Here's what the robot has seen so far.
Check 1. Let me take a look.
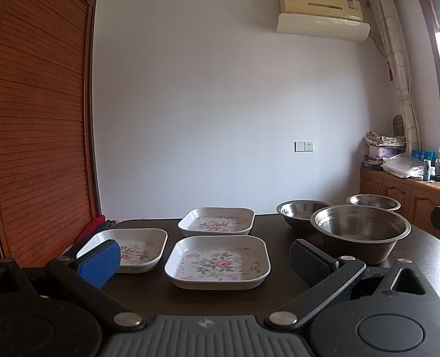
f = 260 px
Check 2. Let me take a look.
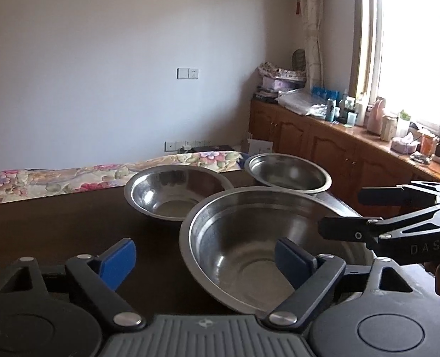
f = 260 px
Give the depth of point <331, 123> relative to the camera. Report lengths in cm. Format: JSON {"result_cm": 151}
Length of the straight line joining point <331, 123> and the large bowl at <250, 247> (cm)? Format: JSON {"result_cm": 148}
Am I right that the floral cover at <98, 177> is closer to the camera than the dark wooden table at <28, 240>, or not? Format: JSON {"result": false}
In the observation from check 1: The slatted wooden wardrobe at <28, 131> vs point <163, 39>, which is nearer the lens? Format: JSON {"result": "slatted wooden wardrobe at <28, 131>"}
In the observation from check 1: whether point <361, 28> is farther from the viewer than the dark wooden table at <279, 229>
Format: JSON {"result": true}
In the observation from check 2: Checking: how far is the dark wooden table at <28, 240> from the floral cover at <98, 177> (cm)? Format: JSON {"result_cm": 95}
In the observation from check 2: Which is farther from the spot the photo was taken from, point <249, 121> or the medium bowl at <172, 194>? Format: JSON {"result": "point <249, 121>"}
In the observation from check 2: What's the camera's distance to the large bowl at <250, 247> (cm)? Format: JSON {"result_cm": 25}
